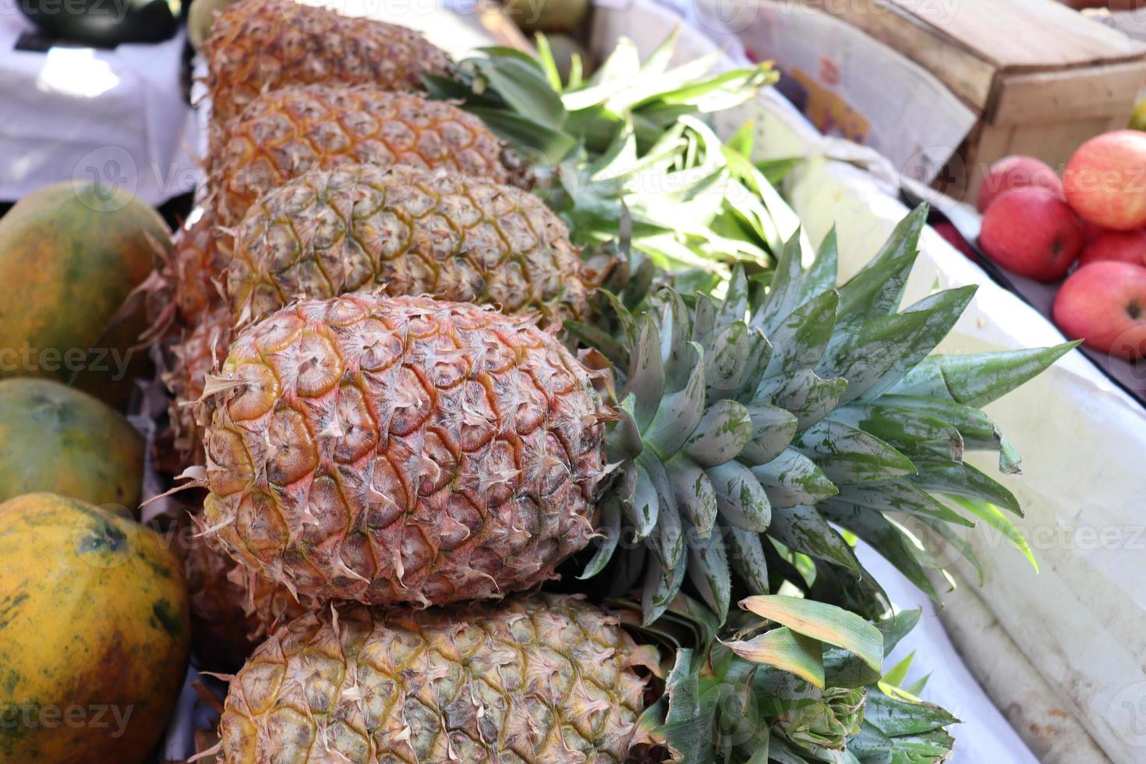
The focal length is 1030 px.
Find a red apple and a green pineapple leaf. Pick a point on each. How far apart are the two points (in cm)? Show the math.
Red apple: pixel (1031, 234), depth ≈ 62.2 cm
Green pineapple leaf: pixel (979, 373), depth ≈ 39.0 cm
Gap across the image ≈ 15.1 cm
Depth gap = 62.2 - 39.0 = 23.2 cm
Distance = √(gap across the image² + depth gap²) = √(15.1² + 23.2²) = 27.7 cm
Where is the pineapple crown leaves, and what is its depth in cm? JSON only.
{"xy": [797, 432], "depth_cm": 38.3}
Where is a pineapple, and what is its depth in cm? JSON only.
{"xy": [531, 446], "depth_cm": 35.0}
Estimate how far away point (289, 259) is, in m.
0.418
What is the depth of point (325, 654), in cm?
34.9
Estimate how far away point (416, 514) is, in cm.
33.8
